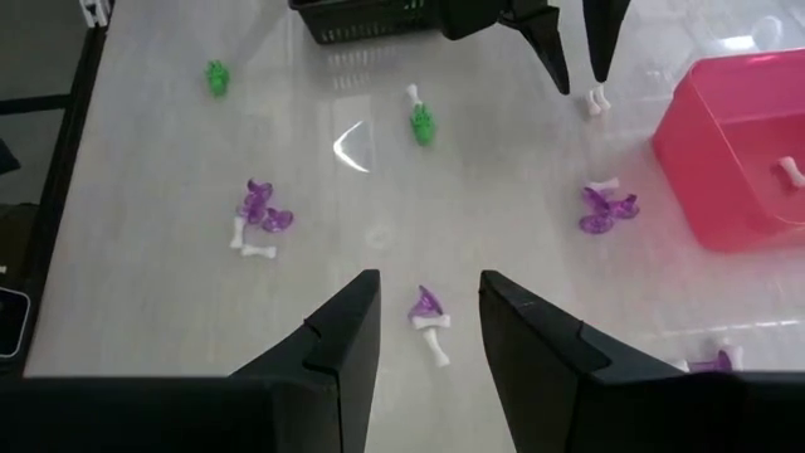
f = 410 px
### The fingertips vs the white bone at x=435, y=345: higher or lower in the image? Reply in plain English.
In the image, the fingertips appear higher than the white bone at x=435, y=345.

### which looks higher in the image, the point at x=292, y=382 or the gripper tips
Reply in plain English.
In the image, the gripper tips appear higher than the point at x=292, y=382.

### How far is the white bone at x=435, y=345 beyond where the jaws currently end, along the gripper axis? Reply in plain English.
Counting only the direction the gripper points, the white bone at x=435, y=345 is ahead of the jaw tips by 12.4 cm.

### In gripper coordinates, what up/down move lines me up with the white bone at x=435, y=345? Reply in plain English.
For the arm to point straight at the white bone at x=435, y=345, its up/down shift in the gripper's own frame is 11.0 cm down.

